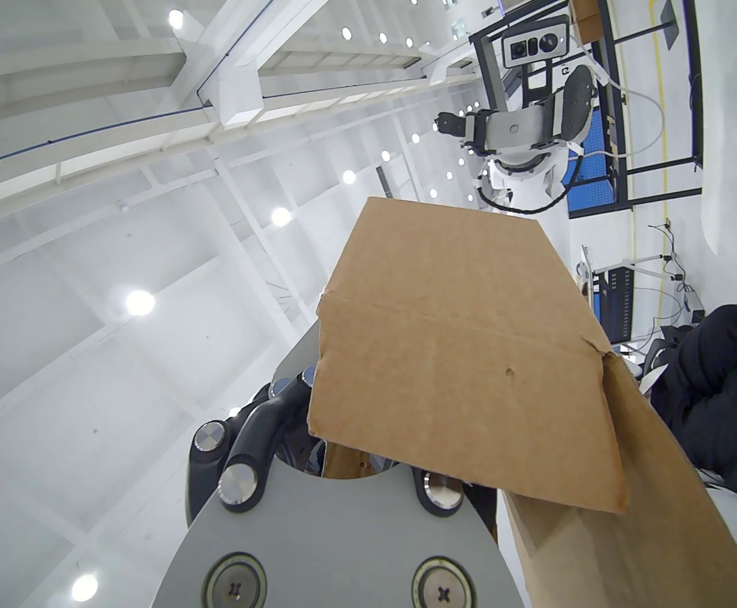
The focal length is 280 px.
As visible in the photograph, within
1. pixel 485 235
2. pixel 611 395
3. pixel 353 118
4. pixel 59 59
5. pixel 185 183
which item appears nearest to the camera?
pixel 611 395

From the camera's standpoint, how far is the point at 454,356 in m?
0.07

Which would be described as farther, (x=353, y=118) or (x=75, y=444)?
(x=353, y=118)

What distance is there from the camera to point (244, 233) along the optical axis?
386.9 cm

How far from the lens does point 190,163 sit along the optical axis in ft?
11.54

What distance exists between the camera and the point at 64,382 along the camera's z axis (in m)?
2.65

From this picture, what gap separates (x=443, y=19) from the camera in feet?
15.98

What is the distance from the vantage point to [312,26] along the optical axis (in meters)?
3.90

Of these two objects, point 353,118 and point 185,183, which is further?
point 353,118

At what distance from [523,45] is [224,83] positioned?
383.3 cm

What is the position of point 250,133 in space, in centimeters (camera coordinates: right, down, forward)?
(-136.9, -228.0, 382.6)

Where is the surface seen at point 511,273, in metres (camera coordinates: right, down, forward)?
(0.054, -0.007, 0.088)

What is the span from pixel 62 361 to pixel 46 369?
0.14 meters

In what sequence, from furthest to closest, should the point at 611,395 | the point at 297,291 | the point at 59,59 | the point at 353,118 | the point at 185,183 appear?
the point at 353,118, the point at 297,291, the point at 185,183, the point at 59,59, the point at 611,395

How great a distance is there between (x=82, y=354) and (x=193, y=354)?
102.8 centimetres

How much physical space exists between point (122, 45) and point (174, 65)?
62.3cm

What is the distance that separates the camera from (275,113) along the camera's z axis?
377.8cm

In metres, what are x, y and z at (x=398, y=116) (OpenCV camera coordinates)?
(1.119, -3.951, 5.911)

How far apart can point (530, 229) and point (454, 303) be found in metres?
0.06

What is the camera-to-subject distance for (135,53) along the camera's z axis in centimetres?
270.9

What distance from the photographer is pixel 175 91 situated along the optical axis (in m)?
3.44

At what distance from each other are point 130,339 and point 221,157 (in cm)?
253.8

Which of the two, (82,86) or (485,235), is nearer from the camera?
(485,235)
